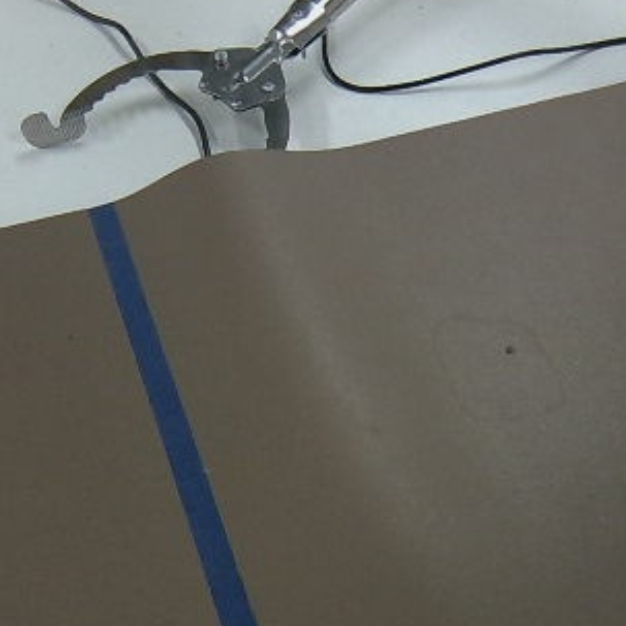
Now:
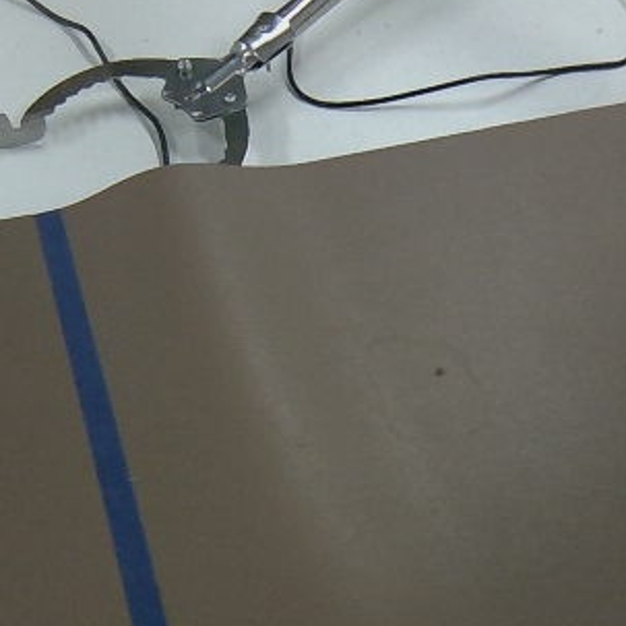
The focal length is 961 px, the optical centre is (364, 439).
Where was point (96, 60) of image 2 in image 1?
[130, 56]
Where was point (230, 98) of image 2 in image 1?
[268, 86]
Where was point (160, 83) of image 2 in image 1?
[196, 75]
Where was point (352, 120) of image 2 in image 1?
[391, 104]
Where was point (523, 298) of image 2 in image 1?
[591, 272]
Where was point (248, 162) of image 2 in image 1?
[293, 148]
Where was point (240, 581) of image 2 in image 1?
[324, 570]
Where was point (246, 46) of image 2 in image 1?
[282, 34]
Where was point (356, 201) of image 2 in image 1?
[413, 181]
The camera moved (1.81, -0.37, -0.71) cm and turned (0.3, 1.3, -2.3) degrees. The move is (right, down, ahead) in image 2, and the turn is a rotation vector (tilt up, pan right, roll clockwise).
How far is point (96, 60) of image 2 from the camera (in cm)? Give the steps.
Same point in image 1: (130, 56)
Lens distortion: small
Corrected for the turn = (130, 56) rotated by (-0.3, -1.3, 2.3) degrees = (123, 50)
Disparity in x = 123 - 96 = 27 px
Pixels from centre = 123 - 364 = -241 px
Depth = (focal length × move right - pixels from centre × move ahead) / disparity = (961 × 1.81 - (-241) × (-0.71)) / 27 = (1739.41 - 171.11) / 27 = 1568.3 / 27 = 58.1 cm
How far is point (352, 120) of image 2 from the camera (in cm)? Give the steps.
Same point in image 1: (391, 104)
Lens distortion: small
Corrected for the turn = (391, 104) rotated by (-0.3, -1.3, 2.3) degrees = (382, 111)
Disparity in x = 382 - 352 = 30 px
Pixels from centre = 382 - 364 = 18 px
Depth = (focal length × move right - pixels from centre × move ahead) / disparity = (961 × 1.81 - 18 × (-0.71)) / 30 = (1739.41 - (-12.78)) / 30 = 1752.19 / 30 = 58.4 cm
